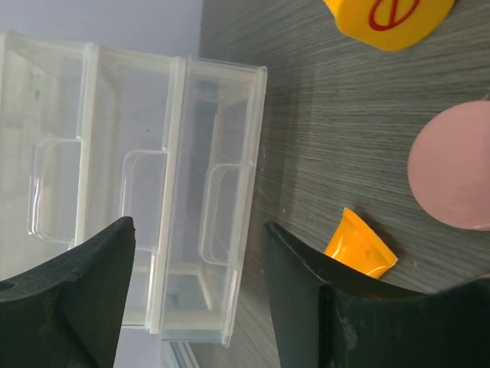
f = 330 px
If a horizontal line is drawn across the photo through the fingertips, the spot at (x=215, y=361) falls below it.
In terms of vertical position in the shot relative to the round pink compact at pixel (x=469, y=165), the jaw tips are further down.
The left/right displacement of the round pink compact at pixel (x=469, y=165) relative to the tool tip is 11.9 centimeters to the right.
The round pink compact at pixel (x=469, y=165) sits 14.2 centimeters from the camera.
